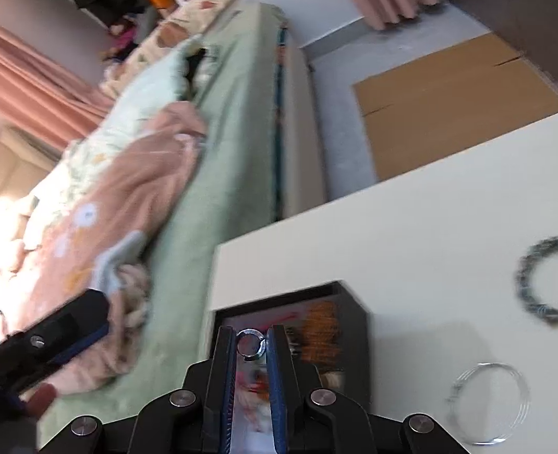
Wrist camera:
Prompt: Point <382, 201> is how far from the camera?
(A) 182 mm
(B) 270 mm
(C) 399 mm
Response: (B)

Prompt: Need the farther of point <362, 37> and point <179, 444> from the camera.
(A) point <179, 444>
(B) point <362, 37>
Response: (B)

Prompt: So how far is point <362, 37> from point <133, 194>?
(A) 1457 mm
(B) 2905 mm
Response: (A)

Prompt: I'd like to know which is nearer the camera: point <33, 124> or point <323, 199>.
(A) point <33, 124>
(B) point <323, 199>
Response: (B)

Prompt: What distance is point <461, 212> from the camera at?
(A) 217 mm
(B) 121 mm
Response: (A)

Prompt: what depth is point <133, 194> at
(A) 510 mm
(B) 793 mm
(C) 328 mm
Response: (A)

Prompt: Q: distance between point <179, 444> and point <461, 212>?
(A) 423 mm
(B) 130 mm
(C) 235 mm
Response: (C)

